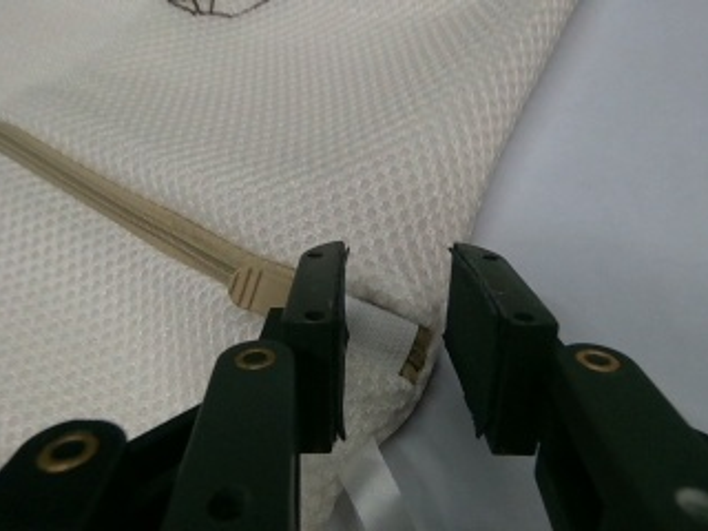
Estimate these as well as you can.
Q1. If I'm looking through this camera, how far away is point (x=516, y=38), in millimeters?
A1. 148

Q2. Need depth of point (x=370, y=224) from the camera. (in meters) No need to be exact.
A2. 0.11

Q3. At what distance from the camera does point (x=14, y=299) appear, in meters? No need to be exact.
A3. 0.14

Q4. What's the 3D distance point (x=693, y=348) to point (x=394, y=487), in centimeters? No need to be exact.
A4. 8

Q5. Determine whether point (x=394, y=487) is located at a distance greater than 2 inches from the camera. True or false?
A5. true

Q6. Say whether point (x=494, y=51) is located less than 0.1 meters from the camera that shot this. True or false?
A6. false

